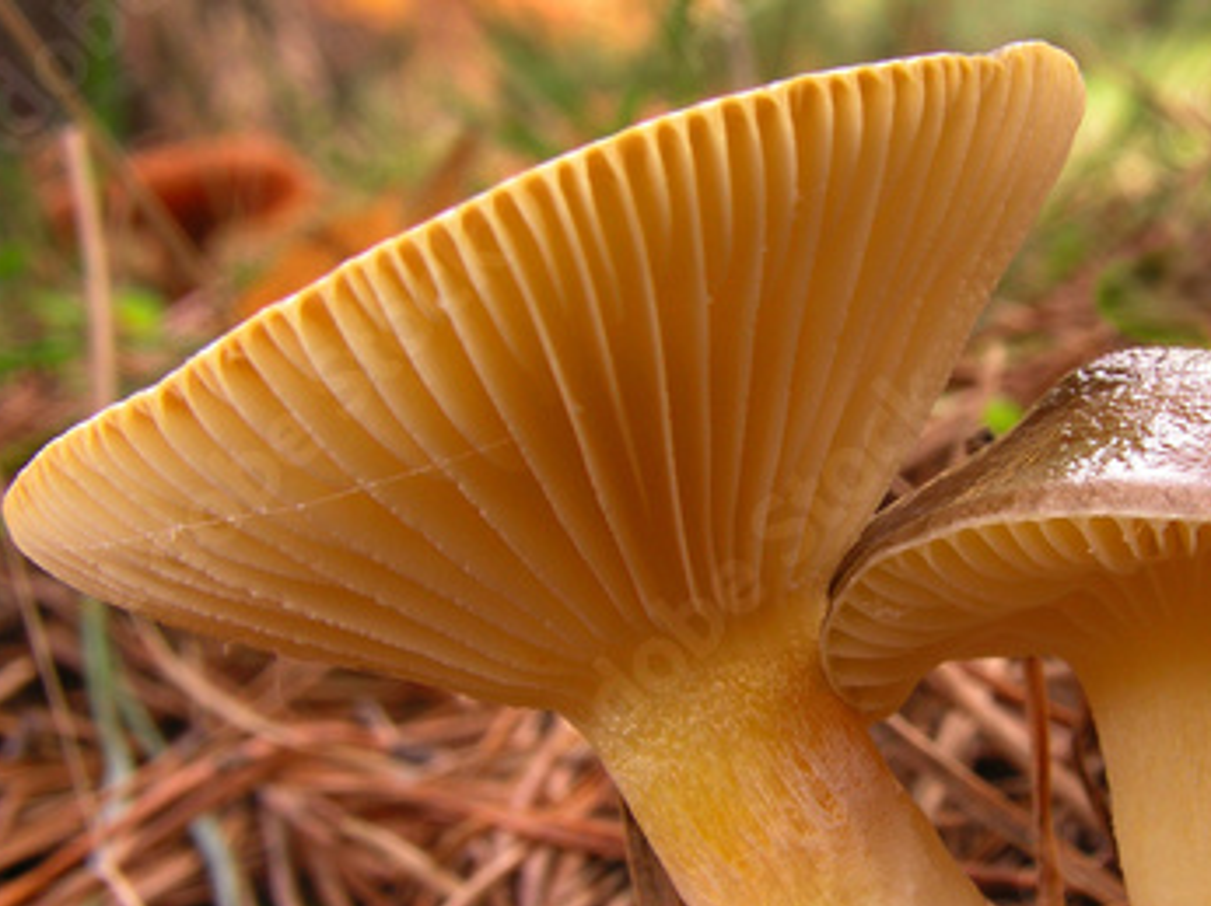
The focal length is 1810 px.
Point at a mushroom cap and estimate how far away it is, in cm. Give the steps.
Pixel: (572, 393)
Edge pixels: (89, 592), (1065, 152)
Size in pixels = √((1065 - 89)² + (592 - 152)²) = 1071 px
Real size ≈ 5.1 cm
Depth = focal length · real size / size in pixels = 1810 · 5.1 / 1071 = 8.6 cm
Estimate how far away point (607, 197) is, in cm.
7.7
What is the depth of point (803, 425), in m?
0.094
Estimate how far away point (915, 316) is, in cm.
9.6
